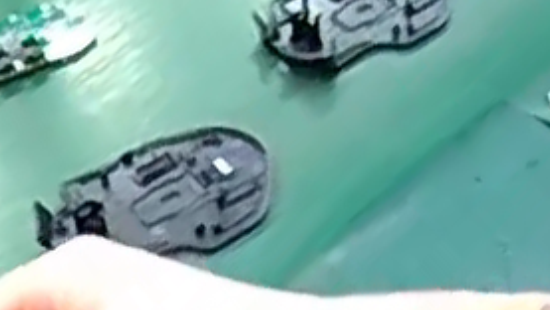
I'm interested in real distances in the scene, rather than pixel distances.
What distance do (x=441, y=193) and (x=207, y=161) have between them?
0.123 m

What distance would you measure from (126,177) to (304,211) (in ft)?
0.299

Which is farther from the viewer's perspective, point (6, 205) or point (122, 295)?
point (6, 205)

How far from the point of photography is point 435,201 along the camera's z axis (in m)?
0.555

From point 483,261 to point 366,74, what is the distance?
0.155 metres

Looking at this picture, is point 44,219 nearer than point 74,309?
No

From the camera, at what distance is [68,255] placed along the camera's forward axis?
15.11 inches

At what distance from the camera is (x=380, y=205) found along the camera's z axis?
1.845ft

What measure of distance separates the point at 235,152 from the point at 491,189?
132mm

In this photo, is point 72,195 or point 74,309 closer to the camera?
point 74,309

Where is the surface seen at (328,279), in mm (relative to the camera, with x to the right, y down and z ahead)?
(25, 57, 567)

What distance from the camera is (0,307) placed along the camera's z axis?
1.251 feet

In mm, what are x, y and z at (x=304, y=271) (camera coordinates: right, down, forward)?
(14, 54, 570)

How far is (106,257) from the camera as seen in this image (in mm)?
382

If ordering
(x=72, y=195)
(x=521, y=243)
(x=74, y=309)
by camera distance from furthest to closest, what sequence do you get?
(x=72, y=195) → (x=521, y=243) → (x=74, y=309)

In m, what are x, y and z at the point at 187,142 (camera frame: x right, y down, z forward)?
(-0.044, -0.006, 0.622)

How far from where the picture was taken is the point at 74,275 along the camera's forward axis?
1.239ft

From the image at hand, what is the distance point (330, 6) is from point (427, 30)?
0.057 metres

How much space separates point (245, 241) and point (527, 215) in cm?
13.1

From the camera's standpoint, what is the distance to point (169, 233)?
57.9 centimetres

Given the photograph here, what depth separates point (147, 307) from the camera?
1.209 feet

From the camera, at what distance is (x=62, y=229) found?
579 millimetres

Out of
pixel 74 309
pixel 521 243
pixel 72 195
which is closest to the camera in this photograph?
pixel 74 309
